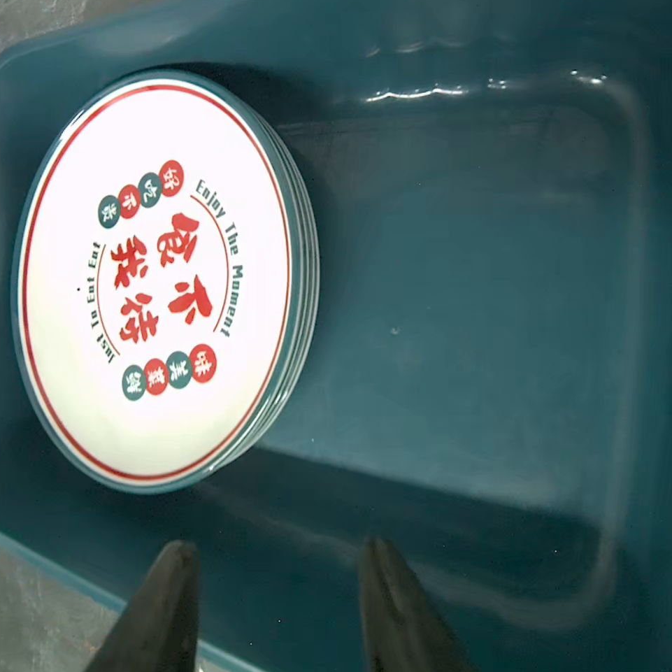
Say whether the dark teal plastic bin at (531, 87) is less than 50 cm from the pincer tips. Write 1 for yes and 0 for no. 1
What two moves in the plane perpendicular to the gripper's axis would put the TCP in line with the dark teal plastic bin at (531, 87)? right: 10.9 cm / up: 7.3 cm
